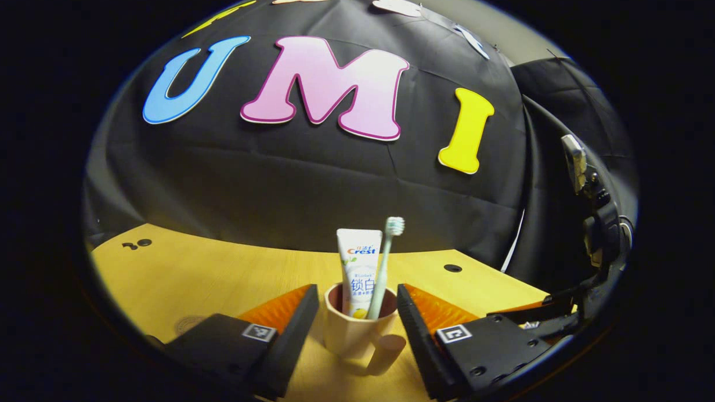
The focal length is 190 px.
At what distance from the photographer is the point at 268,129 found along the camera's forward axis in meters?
0.330

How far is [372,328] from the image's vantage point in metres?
0.124

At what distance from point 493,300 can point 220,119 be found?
2.305 ft

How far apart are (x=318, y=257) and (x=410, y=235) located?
0.254 m

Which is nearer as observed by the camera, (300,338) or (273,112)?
(300,338)

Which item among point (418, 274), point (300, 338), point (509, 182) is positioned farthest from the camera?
point (509, 182)

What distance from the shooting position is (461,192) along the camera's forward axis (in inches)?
19.55

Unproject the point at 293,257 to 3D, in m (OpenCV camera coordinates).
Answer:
(-0.148, 0.148, 0.395)

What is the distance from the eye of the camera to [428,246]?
519mm

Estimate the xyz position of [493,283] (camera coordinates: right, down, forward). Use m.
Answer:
(0.322, 0.219, 0.310)

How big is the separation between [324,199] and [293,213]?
0.264 feet

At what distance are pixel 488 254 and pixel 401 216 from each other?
1.669ft

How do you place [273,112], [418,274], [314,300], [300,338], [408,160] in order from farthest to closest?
[408,160], [418,274], [273,112], [314,300], [300,338]

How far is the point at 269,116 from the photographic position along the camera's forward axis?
1.047ft

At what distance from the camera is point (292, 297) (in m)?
0.114

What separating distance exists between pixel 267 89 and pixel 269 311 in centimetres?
43.1

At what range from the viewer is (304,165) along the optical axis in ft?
1.237

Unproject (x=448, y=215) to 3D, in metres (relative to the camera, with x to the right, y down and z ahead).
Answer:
(0.271, 0.048, 0.506)

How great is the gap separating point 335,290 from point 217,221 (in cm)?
36.7

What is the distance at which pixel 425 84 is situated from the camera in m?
0.390

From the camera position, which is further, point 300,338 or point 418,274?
point 418,274

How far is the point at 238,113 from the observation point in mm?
294
